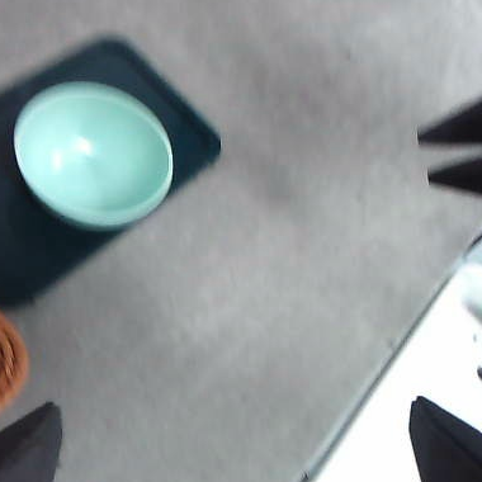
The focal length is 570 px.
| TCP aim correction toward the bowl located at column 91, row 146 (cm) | left by 13; up by 0 |
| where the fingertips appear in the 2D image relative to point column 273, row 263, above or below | below |
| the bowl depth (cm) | 51 |
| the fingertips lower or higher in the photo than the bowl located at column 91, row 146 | lower |
